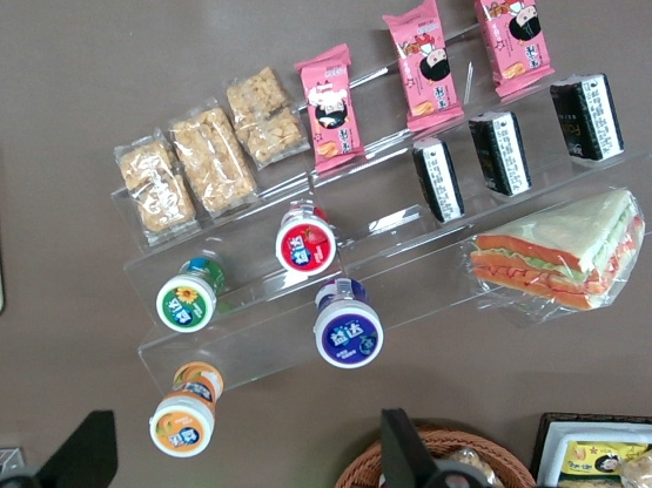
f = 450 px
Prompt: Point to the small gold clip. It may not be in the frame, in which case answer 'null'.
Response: null

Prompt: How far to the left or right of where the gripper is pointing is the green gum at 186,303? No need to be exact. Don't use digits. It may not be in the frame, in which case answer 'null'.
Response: Left: eighty-two millimetres.

